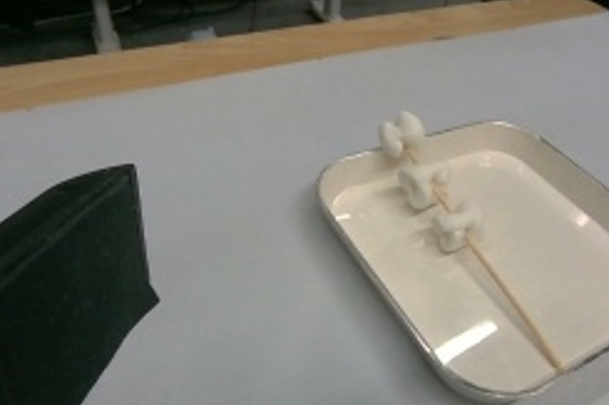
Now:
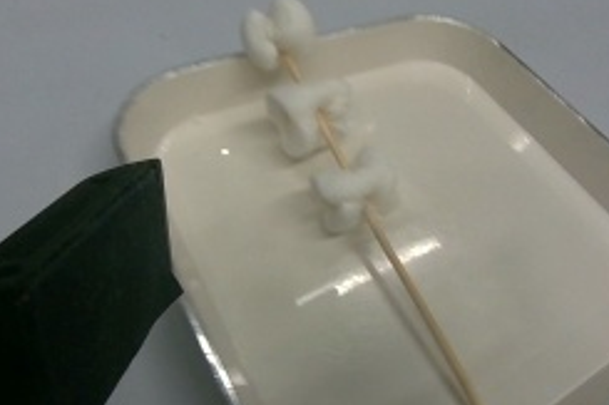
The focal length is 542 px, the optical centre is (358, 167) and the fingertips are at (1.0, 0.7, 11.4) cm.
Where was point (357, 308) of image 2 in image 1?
[466, 292]
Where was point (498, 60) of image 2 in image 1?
[540, 148]
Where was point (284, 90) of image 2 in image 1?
[410, 168]
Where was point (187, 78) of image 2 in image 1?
[349, 162]
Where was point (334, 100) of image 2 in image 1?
[441, 174]
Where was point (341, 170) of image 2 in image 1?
[449, 213]
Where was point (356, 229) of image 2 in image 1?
[461, 249]
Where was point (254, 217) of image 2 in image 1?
[399, 245]
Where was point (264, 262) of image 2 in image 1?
[409, 268]
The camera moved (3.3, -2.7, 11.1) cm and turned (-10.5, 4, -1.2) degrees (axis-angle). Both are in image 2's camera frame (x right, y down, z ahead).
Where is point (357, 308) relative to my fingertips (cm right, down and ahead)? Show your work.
Same point in image 1: (466, 292)
Lens distortion: small
With the camera's turn undone = (466, 292) rotated by (10.5, -4, 1.2) degrees = (423, 191)
Parallax in y = 191 − 308 = -117 px
Pixels from centre = 191 − 167 = 24 px
Depth = (focal length × move down − pixels from centre × move ahead) ÷ parallax = (542 × (-2.7) − 24 × 11.1) ÷ (-117) = (-1463.4 − 266.4) ÷ (-117) = -1729.8 ÷ (-117) = 14.8 cm
Right of the camera = (x − centre x) × depth ÷ focal length = (357 − 358) × 14.8 ÷ 542 = 0.0 cm
Down from the camera = (y − centre y) × depth ÷ focal length = (308 − 167) × 14.8 ÷ 542 = 3.9 cm
Offset = (right, down, depth) − fingertips = (0.0, 3.9, 14.8) − (1.0, 0.7, 11.4) = (-1.0, 3.2, 3.4) cm
If I closed now, would that point be between the fingertips? no
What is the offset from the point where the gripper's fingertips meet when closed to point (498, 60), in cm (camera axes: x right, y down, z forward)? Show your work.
Same point in image 1: (540, 148)
Lens distortion: small
With the camera's turn undone = (540, 148) rotated by (10.5, -4, 1.2) degrees = (504, 52)
Parallax in y = 52 − 60 = -8 px, too small to triangulate
Estimated depth ≈ 21.9 cm
Right of the camera = (x − centre x) × depth ÷ focal length = (498 − 358) × 21.9 ÷ 542 = 5.7 cm
Down from the camera = (y − centre y) × depth ÷ focal length = (60 − 167) × 21.9 ÷ 542 = -4.3 cm
Offset = (right, down, depth) − fingertips = (5.7, -4.3, 21.9) − (1.0, 0.7, 11.4) = (4.7, -5.0, 10.5) cm
If I closed now, would that point be between the fingertips? no
